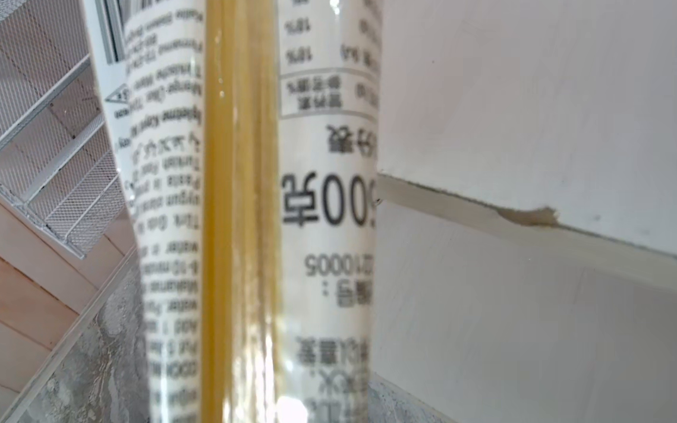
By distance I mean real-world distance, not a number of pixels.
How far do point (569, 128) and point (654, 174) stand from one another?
2.8cm

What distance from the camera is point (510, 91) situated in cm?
18.1

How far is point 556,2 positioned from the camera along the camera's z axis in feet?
0.687

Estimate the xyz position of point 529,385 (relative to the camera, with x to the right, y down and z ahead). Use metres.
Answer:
(0.152, 0.136, 0.386)

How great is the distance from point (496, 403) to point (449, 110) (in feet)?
0.944

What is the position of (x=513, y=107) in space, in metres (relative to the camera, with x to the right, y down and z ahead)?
(0.066, -0.039, 0.176)

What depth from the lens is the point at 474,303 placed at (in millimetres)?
430

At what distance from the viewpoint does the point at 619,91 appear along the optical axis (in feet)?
0.564

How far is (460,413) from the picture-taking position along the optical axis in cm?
37.8

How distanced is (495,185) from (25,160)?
1.827 ft

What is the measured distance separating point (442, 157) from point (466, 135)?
0.56 inches

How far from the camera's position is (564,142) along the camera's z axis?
6.40 inches

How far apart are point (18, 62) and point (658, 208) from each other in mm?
596

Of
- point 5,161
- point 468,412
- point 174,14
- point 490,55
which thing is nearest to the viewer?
point 174,14

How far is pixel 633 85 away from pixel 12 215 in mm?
627

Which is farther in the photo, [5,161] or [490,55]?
[5,161]

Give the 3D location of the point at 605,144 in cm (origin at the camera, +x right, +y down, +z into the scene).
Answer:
(8.7, -2.2, 16.0)

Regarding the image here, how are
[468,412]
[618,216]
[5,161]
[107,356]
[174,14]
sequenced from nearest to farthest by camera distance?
[174,14], [618,216], [468,412], [5,161], [107,356]

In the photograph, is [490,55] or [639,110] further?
[490,55]

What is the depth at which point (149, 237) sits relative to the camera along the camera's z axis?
0.189 feet

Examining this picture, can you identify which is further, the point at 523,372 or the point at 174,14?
the point at 523,372

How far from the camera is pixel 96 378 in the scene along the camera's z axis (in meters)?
0.493

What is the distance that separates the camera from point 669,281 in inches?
5.53
